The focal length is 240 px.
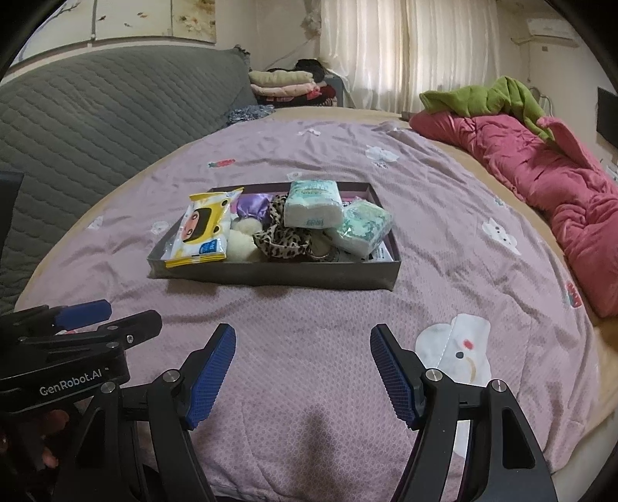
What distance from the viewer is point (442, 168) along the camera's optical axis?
0.511m

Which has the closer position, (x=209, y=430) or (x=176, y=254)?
(x=209, y=430)

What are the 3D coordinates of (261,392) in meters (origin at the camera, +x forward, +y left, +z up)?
(0.173, 0.035, -0.104)

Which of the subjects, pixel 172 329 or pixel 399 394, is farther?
pixel 172 329

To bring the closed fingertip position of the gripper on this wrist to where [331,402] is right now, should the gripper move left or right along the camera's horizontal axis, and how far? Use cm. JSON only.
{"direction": "right", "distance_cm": 2.0}

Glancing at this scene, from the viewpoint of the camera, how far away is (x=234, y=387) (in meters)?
0.177

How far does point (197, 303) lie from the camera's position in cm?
24.2

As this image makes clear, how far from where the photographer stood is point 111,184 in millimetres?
540

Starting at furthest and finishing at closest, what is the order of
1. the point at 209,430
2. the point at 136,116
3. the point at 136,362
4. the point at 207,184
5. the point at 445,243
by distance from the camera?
the point at 136,116 → the point at 207,184 → the point at 445,243 → the point at 136,362 → the point at 209,430

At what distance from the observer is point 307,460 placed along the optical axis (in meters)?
0.131

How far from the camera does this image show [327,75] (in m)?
2.061

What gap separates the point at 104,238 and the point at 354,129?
0.854 meters

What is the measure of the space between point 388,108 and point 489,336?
2882 millimetres

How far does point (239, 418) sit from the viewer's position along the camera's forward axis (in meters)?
0.155

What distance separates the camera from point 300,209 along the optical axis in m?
0.208

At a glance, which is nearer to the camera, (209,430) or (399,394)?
(399,394)

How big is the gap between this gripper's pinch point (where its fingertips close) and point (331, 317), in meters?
0.101

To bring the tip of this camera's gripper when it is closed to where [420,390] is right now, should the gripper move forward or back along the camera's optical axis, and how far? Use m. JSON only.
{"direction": "back", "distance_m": 0.062}

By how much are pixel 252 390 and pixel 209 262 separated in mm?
139

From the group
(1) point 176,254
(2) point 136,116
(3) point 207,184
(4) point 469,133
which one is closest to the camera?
(1) point 176,254

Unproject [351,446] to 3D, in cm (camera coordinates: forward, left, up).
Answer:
(13.5, -3.4, -13.4)

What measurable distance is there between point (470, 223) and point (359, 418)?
1.194 ft

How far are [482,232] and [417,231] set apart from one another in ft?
0.446

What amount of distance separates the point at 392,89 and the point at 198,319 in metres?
2.944

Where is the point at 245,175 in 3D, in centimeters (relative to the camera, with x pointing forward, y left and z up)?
(51.2, 13.8, 20.7)

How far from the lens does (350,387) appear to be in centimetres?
17.5

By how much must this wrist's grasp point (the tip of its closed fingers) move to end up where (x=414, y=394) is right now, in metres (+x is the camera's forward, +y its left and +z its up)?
(-0.064, -0.036, -0.007)
